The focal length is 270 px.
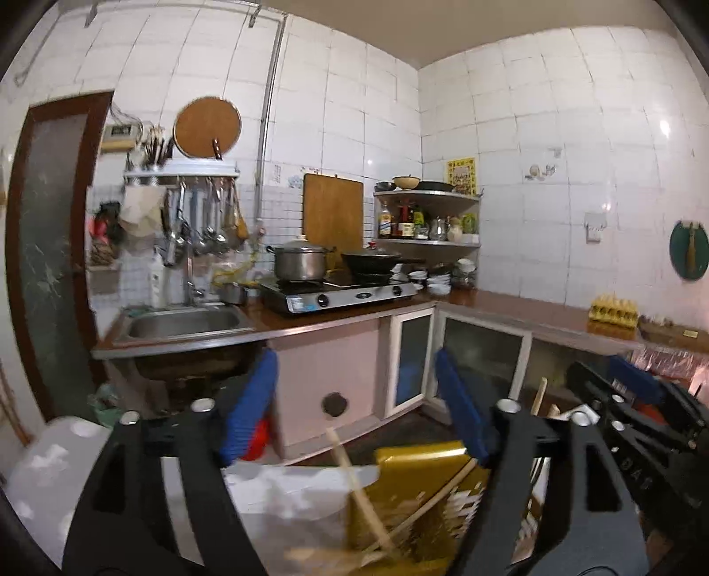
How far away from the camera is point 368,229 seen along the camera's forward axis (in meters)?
1.861

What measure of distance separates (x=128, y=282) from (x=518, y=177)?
2.358m

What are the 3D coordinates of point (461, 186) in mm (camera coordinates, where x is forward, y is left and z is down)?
(1865, -808, -718)

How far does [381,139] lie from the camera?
183.6 cm

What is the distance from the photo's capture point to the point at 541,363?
1.008 metres

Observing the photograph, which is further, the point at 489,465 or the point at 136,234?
the point at 136,234

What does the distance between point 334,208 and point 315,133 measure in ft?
1.662

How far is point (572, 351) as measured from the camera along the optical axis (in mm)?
888

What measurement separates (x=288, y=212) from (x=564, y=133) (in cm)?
182.0

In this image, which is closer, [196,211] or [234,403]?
[234,403]

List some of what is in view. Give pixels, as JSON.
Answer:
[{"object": "glossy white wall tiles", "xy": [576, 146]}]

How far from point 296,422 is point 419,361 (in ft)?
2.468

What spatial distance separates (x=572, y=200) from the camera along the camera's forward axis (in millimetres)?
1215

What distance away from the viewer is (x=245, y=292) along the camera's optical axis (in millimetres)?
1249

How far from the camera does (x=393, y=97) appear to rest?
6.094 ft

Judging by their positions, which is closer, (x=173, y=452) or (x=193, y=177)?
(x=173, y=452)

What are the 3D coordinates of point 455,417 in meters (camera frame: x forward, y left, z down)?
(0.097, -0.042, 0.055)

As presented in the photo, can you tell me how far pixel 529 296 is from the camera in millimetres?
1520
